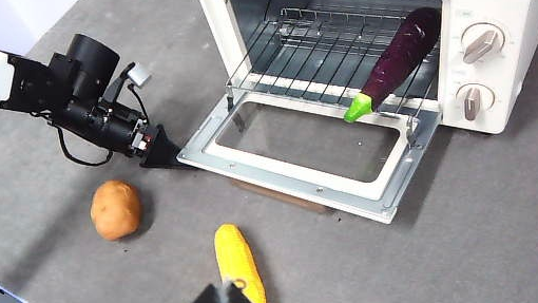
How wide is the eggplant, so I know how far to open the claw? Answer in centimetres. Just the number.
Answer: 3.6
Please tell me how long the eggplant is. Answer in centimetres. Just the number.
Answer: 14.1
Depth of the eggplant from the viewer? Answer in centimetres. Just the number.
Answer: 52.0
